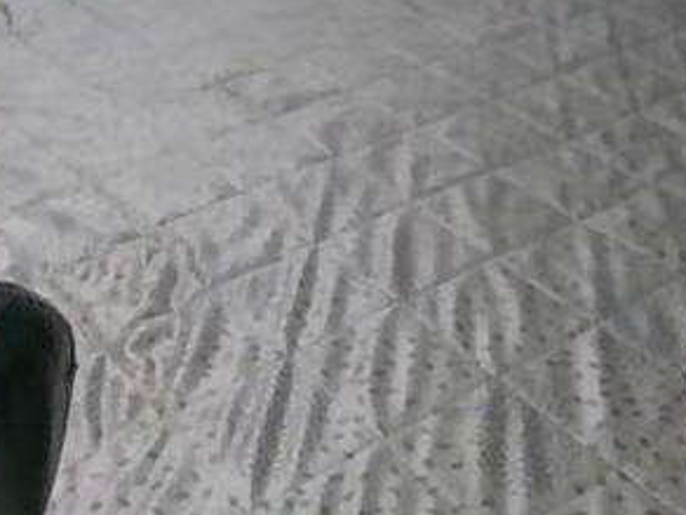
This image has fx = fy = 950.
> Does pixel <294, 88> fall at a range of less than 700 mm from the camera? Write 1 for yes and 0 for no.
0
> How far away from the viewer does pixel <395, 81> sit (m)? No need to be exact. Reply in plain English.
From the viewpoint of this photo, pixel <395, 81> is 0.95 m away.
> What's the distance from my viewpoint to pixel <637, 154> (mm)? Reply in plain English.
Pixel <637, 154> appears at a camera distance of 848 mm.
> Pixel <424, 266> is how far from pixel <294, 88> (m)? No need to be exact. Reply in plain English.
The estimated distance from pixel <424, 266> to pixel <294, 88> is 0.30 m.
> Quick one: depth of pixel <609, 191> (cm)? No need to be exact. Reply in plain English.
The distance from the camera to pixel <609, 191> is 80 cm.
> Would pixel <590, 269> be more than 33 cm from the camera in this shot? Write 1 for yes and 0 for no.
1
